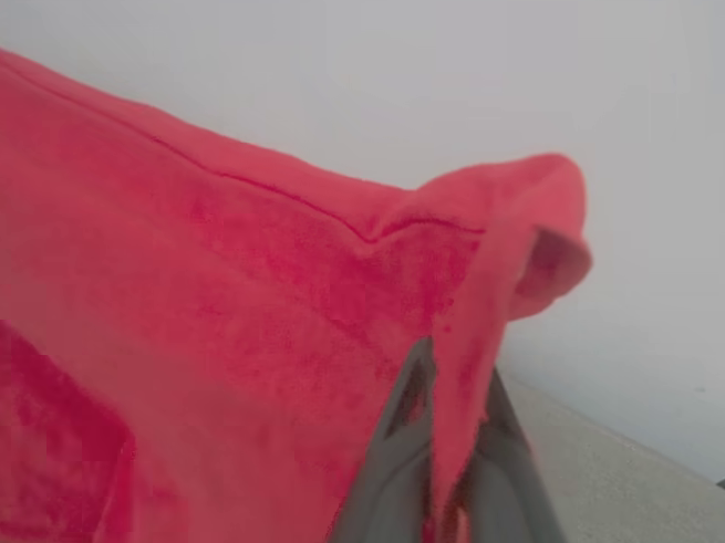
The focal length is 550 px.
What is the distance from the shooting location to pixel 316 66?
0.478 m

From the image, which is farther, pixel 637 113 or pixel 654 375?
pixel 654 375

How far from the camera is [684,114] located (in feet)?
1.192

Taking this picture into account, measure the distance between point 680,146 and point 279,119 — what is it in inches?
14.13

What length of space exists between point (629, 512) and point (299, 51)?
45.0 cm

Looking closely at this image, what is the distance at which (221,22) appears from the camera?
1.612ft

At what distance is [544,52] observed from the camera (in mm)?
379

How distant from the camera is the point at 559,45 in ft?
1.216

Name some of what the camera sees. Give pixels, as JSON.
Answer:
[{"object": "garment", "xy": [61, 302]}]

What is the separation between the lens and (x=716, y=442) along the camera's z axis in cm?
58.5

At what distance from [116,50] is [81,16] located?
4.4cm

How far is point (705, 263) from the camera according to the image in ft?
1.427

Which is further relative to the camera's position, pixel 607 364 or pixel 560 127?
pixel 607 364

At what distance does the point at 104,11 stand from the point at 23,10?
0.116 m

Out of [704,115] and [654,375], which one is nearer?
[704,115]

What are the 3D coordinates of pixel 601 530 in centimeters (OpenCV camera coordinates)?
(16.6, 18.1, 36.5)

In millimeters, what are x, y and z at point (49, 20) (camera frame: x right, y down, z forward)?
(-320, -258, 587)

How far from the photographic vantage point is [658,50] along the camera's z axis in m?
0.343
